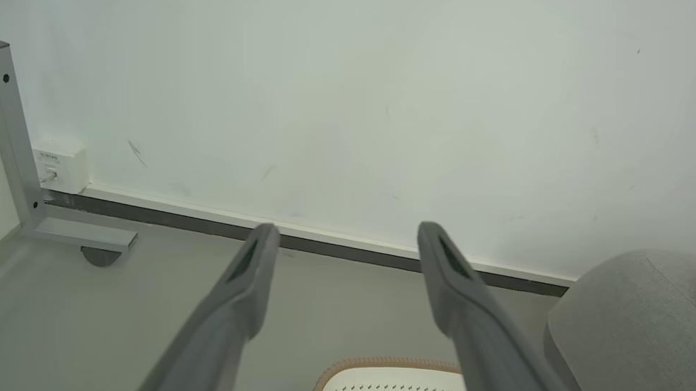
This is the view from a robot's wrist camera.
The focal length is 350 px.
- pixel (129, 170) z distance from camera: 70.5 cm.
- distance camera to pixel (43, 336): 50.5 cm.
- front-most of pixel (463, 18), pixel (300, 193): Pixel (463, 18).
